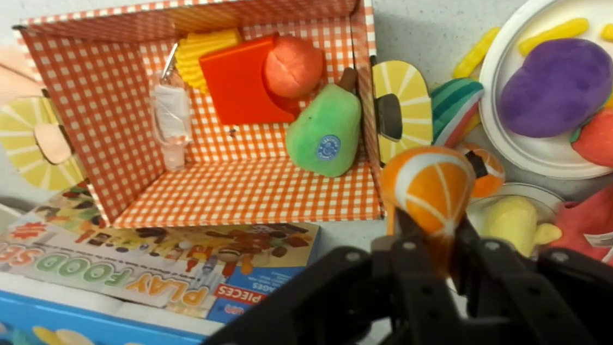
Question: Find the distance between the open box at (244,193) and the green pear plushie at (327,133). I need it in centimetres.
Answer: That's roughly 10.2 centimetres.

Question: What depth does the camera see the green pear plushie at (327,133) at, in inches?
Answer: Roughly 13.3 inches.

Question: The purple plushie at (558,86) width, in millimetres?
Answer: Somewhere near 65 millimetres.

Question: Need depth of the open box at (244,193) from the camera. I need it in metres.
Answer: 0.376 metres or so.

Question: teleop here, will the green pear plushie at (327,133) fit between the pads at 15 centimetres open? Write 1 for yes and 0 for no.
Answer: 1

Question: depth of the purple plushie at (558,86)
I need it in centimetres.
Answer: It's 30.1 centimetres away.

